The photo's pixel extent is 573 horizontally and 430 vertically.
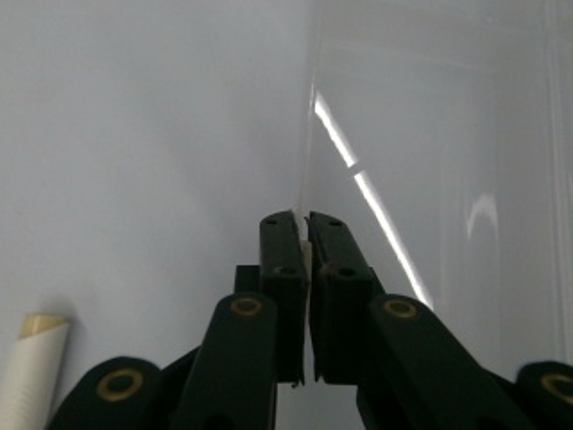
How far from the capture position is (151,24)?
139 millimetres

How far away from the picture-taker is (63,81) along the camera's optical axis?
0.128 m

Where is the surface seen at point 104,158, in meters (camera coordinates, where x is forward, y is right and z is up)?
(0.124, -0.060, 0.019)

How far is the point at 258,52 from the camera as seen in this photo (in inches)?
5.69

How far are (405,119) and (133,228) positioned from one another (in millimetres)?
88

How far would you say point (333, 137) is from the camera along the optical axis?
107 mm

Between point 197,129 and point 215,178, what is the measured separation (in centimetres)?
1.9

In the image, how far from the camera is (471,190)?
107mm

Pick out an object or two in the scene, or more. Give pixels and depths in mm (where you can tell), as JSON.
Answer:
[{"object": "clear case", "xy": [464, 180]}, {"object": "stick", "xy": [29, 377], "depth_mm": 98}]

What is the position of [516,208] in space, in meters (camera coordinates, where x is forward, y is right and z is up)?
(0.106, 0.061, 0.002)

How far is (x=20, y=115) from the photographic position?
0.402 ft

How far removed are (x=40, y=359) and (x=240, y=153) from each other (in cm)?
8.5

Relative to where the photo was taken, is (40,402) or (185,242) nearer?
(40,402)

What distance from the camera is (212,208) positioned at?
0.418ft

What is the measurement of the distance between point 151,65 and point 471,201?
11.3 cm

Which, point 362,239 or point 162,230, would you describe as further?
point 162,230

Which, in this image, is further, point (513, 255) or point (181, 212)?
point (181, 212)

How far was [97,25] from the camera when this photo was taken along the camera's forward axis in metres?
0.135
